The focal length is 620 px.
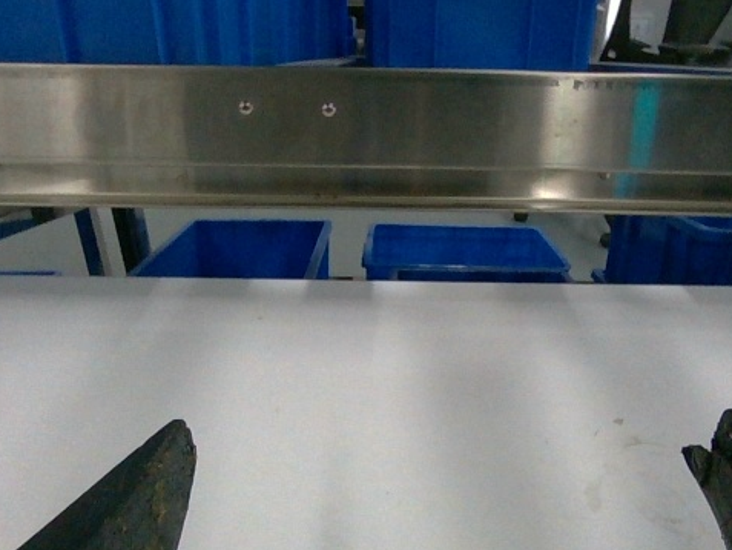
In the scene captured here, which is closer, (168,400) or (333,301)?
(168,400)

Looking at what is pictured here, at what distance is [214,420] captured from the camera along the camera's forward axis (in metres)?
0.394

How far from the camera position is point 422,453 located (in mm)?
366

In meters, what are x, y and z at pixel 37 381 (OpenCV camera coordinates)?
(-0.224, 0.073, 0.432)

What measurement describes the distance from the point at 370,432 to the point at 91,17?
329mm

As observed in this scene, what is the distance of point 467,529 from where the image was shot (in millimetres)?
317

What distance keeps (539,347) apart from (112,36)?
0.370 meters

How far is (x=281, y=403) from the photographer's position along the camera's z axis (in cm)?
40.7

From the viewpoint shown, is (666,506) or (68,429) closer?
(666,506)

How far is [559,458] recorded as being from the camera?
0.360m

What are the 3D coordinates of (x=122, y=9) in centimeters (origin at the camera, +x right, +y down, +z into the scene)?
(-16.0, -17.4, 42.4)

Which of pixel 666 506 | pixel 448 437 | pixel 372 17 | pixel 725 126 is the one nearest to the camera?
pixel 666 506

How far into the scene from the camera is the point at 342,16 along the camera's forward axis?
981mm

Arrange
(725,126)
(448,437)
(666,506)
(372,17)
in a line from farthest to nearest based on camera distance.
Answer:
(372,17) → (725,126) → (448,437) → (666,506)

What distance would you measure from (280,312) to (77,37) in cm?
23.7

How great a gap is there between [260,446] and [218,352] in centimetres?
10.6

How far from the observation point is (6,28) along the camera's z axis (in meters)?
0.434

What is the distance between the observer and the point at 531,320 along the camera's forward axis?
0.495 m

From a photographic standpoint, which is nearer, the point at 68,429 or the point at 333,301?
the point at 68,429

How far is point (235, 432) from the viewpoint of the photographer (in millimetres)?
384

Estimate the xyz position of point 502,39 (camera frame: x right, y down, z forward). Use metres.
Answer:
(0.194, -0.334, 0.884)

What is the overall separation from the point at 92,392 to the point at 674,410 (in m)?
0.387

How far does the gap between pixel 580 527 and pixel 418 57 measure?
2.338 ft
